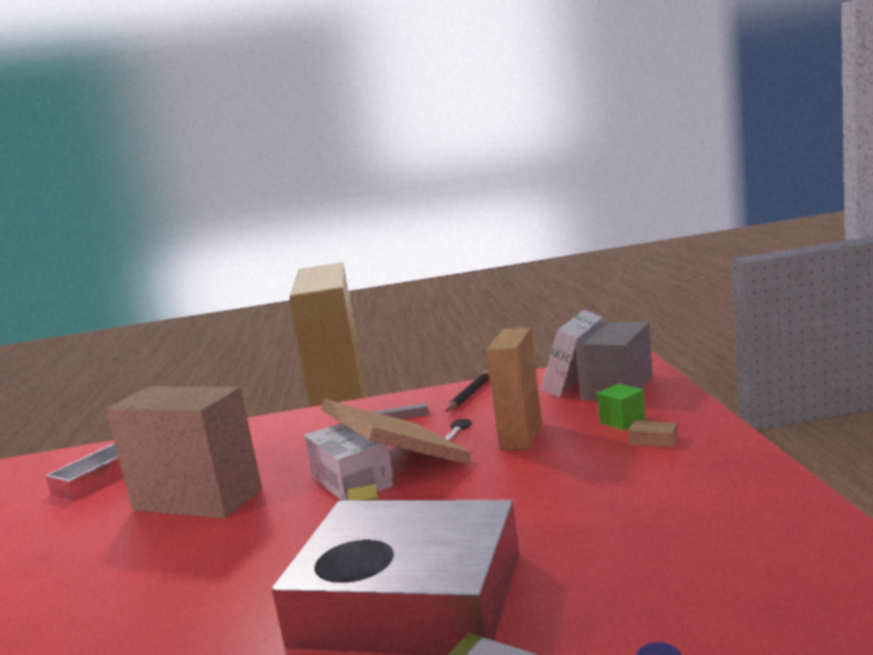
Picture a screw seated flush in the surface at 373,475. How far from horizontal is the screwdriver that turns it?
0°.

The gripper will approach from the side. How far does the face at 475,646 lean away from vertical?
90°.

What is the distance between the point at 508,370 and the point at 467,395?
16.5 cm.

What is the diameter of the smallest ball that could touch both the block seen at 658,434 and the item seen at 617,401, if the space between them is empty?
1.3 cm.

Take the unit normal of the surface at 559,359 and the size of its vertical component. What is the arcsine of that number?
0°.

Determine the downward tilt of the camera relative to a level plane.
15°.

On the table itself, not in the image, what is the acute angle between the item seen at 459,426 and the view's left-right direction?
67°.

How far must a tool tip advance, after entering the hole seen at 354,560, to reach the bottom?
2.5 cm.

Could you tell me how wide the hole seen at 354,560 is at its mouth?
5.1 cm.

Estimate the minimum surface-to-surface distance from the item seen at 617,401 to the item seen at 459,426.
12.5 cm.

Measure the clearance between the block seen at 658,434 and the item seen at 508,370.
8.6 cm.

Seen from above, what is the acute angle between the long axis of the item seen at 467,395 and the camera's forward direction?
29°.

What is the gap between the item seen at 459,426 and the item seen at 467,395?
2.3 cm.

